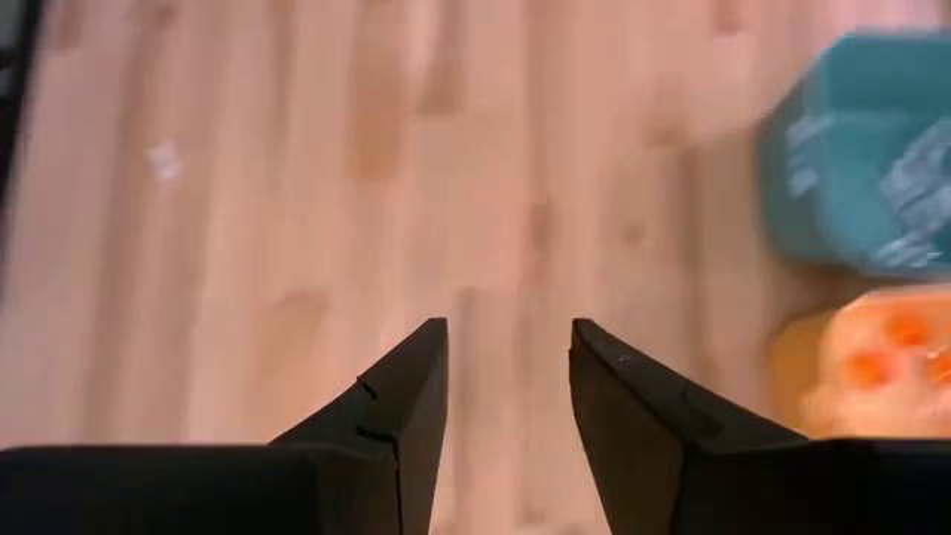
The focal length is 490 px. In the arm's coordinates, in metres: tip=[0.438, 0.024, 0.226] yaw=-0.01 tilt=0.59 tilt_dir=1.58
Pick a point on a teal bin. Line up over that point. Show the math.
Teal bin: pixel (856, 128)
Going straight down, the gripper lands at: (492, 371)
Error right in the picture ≈ 0.274 m
Error up in the picture ≈ 0.178 m
Picture right, in the arm's axes = (cos(yaw), sin(yaw)) = (cos(-0.01), sin(-0.01)) = (1.000, -0.010)
Picture up, in the arm's axes = (-sin(yaw), cos(yaw)) = (0.010, 1.000)
Move = error right × picture right + error up × picture up = 0.274 × (1.000, -0.010) + 0.178 × (0.010, 1.000) = (0.276, 0.175) m
Target = tip + move = (0.438, 0.024) + (0.276, 0.175) = (0.714, 0.199) m
Length of the move = √(0.276² + 0.175²) = 0.327 m
Lined up before the move (within 0.02 m)? 0.327 ≥ 0.02, so no
